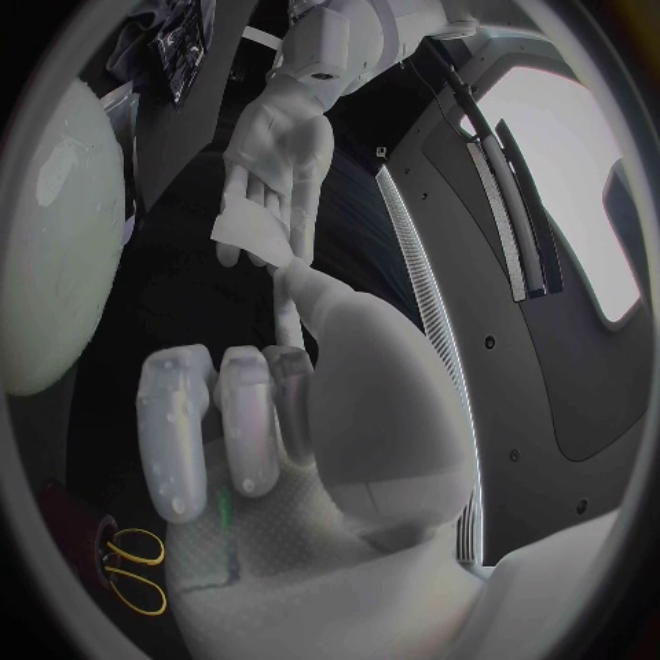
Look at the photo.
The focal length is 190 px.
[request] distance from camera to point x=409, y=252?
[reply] approximately 171.0 centimeters
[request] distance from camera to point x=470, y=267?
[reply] approximately 114.2 centimeters
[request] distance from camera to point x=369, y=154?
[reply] approximately 224.4 centimeters
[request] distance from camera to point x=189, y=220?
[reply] approximately 61.4 centimeters
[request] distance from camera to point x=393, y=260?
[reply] approximately 160.9 centimeters
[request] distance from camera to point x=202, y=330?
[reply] approximately 53.3 centimeters
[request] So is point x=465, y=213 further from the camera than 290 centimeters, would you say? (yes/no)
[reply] no
